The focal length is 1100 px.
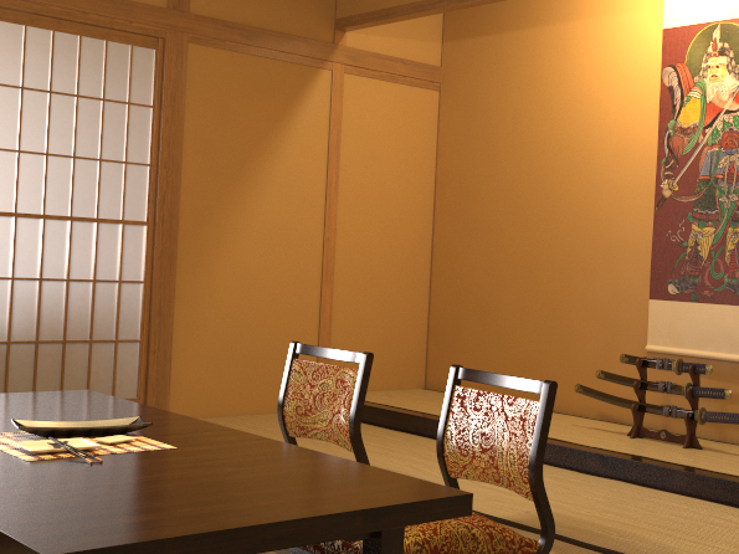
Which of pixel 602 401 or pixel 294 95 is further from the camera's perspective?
pixel 294 95

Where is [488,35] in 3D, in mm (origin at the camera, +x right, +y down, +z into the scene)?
(706, -1432, 6466)

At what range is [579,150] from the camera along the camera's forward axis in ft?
19.3

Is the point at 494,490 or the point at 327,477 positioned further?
the point at 494,490

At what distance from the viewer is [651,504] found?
13.5 feet

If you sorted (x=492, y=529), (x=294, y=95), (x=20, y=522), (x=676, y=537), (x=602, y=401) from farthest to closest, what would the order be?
(x=294, y=95) → (x=602, y=401) → (x=676, y=537) → (x=492, y=529) → (x=20, y=522)

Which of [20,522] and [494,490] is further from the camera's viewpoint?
[494,490]

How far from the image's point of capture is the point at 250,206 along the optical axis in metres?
5.97

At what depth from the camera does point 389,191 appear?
6.58 meters

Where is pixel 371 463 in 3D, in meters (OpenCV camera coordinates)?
(0.01, 0.80, 4.75)

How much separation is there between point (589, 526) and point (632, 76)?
2.73 meters

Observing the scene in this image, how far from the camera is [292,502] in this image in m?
2.35

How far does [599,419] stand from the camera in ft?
18.8

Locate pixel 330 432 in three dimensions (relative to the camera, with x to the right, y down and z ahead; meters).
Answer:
(-0.14, 0.57, 4.06)

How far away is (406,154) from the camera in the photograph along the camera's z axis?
6.65 metres

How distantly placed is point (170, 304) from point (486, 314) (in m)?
1.84

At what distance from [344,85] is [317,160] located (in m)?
0.48

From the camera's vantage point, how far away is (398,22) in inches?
258

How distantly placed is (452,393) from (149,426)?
962mm

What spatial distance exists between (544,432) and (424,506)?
2.91 ft

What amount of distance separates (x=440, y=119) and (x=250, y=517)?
4846 mm

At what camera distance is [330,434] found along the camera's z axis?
407 centimetres

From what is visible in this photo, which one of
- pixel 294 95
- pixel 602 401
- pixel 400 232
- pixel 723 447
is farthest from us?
pixel 400 232
